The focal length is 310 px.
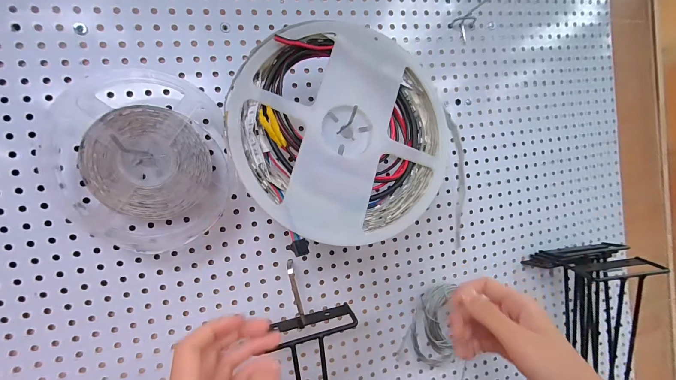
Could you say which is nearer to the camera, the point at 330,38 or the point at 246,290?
the point at 330,38

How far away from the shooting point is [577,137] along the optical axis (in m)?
0.445

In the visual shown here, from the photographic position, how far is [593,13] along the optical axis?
0.443 meters

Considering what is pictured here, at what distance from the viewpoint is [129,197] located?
268 millimetres

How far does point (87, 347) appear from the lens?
29.2cm

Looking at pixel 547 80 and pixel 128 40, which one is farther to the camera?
pixel 547 80

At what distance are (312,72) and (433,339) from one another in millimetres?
309

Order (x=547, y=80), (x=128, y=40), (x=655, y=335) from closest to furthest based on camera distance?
(x=128, y=40), (x=547, y=80), (x=655, y=335)

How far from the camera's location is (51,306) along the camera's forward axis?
28.3 centimetres

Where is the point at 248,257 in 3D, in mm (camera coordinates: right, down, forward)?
(-95, 72, 327)

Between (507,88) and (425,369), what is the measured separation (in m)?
0.386

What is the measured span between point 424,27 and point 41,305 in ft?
1.635

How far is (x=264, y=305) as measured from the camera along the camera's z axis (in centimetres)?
33.4

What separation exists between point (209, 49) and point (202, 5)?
0.045m

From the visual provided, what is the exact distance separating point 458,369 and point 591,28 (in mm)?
516

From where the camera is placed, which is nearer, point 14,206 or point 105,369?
point 14,206

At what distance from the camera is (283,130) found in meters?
0.258

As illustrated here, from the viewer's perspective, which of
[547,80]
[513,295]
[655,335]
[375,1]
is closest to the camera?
[513,295]

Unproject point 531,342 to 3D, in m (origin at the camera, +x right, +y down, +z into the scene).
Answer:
(0.144, 0.113, 0.227)

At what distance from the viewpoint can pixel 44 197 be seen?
273 mm

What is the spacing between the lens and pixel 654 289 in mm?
513

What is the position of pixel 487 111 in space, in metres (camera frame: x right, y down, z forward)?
(0.198, -0.104, 0.406)

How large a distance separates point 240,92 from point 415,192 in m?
0.173
